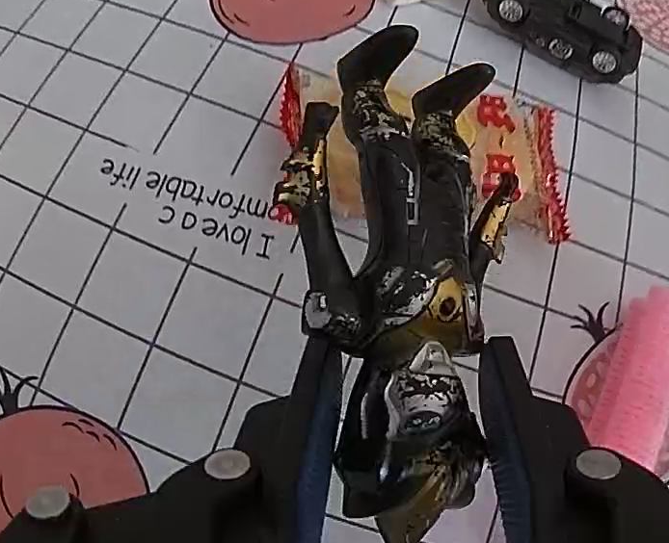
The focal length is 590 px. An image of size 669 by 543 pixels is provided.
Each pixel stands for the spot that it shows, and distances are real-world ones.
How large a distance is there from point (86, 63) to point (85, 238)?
0.245ft

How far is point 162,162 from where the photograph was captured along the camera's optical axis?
19.9cm

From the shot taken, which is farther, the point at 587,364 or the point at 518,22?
the point at 518,22

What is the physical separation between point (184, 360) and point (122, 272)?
35mm

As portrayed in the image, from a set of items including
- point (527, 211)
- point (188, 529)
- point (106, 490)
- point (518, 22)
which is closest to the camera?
point (188, 529)

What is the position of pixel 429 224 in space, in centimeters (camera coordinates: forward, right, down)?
(11.2, 1.8, -0.9)

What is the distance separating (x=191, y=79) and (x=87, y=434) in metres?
0.132

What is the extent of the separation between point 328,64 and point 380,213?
0.421 feet

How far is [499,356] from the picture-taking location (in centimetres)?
10.7

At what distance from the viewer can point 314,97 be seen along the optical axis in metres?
0.215

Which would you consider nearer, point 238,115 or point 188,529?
point 188,529

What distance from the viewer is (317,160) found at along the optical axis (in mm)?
115

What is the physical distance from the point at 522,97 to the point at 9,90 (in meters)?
0.210

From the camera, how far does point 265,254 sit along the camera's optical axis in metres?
0.193

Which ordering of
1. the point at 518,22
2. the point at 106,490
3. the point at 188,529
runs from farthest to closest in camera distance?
the point at 518,22 → the point at 106,490 → the point at 188,529

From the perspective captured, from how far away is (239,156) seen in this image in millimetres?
203

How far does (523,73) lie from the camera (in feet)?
0.761

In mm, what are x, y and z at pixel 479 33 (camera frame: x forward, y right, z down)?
(237, 62, -103)

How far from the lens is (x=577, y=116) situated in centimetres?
22.8

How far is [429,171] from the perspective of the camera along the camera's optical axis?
118 millimetres

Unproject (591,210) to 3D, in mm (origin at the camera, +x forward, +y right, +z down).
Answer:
(213, 99, -22)

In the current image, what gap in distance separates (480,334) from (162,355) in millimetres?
106

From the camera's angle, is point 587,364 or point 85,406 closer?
point 85,406
